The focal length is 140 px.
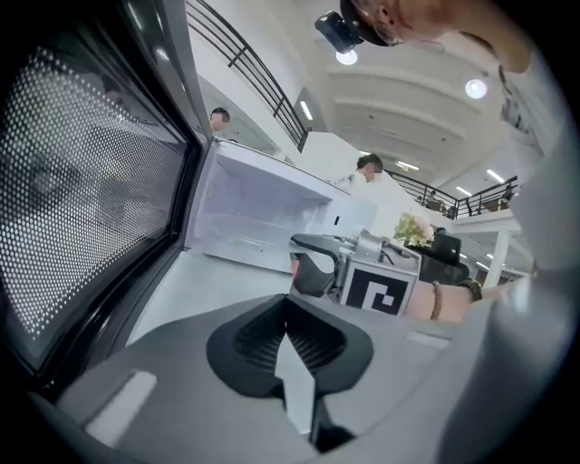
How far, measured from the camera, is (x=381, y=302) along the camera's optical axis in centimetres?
8.6

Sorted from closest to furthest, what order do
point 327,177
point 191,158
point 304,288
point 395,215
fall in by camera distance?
point 304,288 → point 191,158 → point 395,215 → point 327,177

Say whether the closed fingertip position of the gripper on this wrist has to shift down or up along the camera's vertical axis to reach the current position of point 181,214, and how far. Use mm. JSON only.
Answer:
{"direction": "up", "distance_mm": 81}

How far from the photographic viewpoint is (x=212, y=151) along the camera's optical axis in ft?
0.733

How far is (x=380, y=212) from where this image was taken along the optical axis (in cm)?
281.9

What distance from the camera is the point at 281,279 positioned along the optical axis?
0.312 meters

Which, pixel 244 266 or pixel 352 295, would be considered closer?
pixel 352 295

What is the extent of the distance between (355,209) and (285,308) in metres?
0.286

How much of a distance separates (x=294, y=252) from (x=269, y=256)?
0.386ft

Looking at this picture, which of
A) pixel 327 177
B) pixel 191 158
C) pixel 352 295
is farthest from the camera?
pixel 327 177

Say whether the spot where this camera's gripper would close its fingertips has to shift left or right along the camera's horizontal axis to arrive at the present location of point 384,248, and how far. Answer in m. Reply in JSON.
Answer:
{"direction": "right", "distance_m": 0.112}

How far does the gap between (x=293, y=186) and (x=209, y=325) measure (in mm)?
292

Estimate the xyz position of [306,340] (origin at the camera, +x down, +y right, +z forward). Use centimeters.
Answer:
(7.5, 1.3, 7.8)

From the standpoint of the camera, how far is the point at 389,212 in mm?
2717

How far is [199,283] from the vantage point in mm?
203

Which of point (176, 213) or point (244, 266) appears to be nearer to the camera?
point (176, 213)

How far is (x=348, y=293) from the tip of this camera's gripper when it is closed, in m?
0.043

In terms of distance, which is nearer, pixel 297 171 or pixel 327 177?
pixel 297 171

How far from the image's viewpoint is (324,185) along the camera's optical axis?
0.301 meters

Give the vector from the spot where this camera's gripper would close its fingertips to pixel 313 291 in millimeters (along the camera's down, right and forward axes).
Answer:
(12, 20, 28)

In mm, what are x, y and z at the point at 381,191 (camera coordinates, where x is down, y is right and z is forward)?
(-919, 2219, 2808)

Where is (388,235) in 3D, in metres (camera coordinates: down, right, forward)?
(0.110, 2.319, 2.728)

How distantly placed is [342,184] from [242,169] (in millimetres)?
3303

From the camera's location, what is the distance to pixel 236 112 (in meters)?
2.047

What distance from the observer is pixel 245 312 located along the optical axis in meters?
0.075

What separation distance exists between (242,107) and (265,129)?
0.703m

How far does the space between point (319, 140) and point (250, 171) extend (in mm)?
4093
